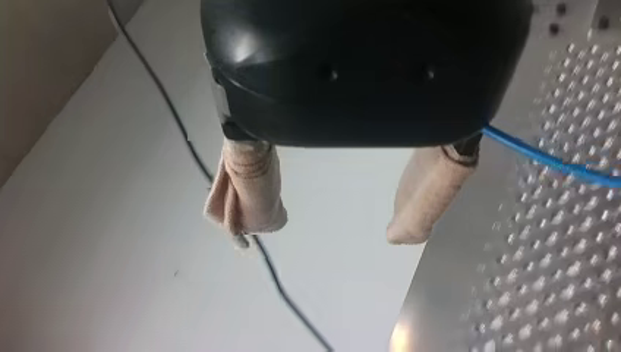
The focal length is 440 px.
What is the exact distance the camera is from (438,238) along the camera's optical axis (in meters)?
0.395

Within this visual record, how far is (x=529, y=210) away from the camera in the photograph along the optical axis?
37.5 centimetres

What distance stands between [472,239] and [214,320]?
0.993 meters

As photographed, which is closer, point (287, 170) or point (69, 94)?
point (287, 170)

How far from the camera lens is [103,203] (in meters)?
1.652

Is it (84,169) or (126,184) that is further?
(84,169)

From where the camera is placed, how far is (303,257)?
1.223 metres

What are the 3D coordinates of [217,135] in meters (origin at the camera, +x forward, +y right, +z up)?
(1.611, -0.355, 0.196)

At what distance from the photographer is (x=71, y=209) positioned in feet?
5.593

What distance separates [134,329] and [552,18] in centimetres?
128.8

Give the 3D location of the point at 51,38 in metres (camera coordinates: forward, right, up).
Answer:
(2.053, -1.214, 0.695)

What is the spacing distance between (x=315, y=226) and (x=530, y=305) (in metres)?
0.937

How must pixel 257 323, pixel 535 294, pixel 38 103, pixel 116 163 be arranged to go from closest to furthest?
1. pixel 535 294
2. pixel 257 323
3. pixel 116 163
4. pixel 38 103

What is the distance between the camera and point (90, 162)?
71.43 inches

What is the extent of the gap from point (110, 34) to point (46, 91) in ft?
1.495

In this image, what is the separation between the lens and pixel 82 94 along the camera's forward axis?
213.0 centimetres

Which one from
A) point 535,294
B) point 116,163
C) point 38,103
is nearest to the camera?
point 535,294

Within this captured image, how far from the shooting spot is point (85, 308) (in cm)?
141.5

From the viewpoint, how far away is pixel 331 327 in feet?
3.603

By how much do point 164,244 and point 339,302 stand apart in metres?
0.635

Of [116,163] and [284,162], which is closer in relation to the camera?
[284,162]

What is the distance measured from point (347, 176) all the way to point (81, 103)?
57.87 inches

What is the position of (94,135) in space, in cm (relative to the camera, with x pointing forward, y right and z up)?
(190.1, -94.0, 23.0)
